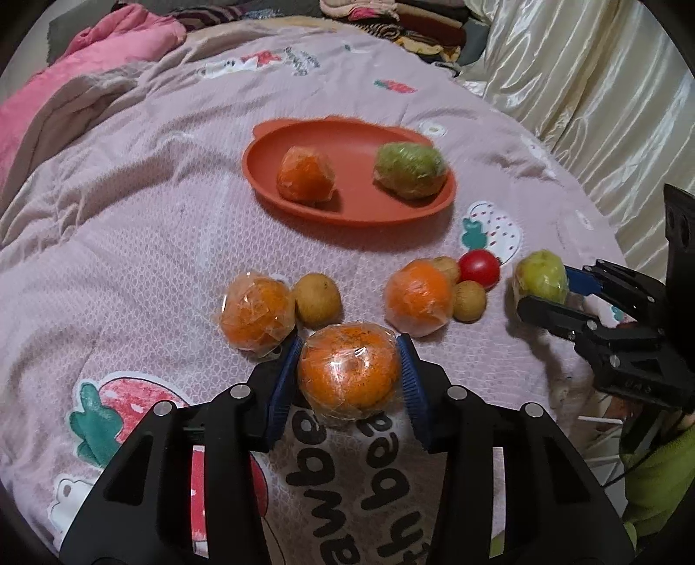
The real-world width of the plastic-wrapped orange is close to four centimetres.
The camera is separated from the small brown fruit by thirteen centimetres.
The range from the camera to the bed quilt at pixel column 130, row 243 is thirteen centimetres.
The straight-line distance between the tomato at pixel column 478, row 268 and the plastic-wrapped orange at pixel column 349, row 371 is twelve centimetres.
